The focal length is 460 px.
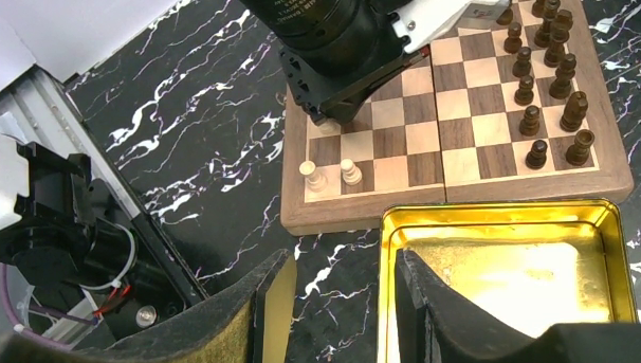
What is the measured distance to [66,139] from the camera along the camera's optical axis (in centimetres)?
57.0

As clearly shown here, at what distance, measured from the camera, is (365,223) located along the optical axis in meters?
0.394

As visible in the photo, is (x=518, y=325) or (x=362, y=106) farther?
(x=362, y=106)

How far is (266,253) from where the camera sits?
1.386 feet

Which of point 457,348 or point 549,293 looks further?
point 549,293

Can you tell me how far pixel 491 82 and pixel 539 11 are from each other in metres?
0.086

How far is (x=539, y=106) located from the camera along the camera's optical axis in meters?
0.378

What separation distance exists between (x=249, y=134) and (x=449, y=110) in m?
0.207

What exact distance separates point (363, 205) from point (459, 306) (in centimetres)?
29.6

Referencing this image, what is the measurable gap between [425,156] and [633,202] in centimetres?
17.1

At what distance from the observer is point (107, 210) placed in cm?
49.4

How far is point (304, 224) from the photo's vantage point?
15.67 inches

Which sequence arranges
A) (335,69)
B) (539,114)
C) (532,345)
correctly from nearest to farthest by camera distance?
1. (532,345)
2. (335,69)
3. (539,114)

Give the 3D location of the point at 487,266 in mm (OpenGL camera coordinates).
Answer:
(133, -68, -353)

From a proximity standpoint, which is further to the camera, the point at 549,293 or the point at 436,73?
the point at 436,73

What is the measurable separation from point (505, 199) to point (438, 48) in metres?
0.167

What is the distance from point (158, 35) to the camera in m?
0.601

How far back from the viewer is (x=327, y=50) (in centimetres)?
28.7

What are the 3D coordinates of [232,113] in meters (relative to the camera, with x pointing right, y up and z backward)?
(-0.093, 0.072, -0.508)

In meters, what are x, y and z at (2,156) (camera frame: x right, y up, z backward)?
(-0.214, 0.017, -0.332)

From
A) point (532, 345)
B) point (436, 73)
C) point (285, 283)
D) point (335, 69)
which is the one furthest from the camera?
point (436, 73)

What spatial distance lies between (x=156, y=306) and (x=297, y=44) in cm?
27.9

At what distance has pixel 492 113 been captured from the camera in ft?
1.271
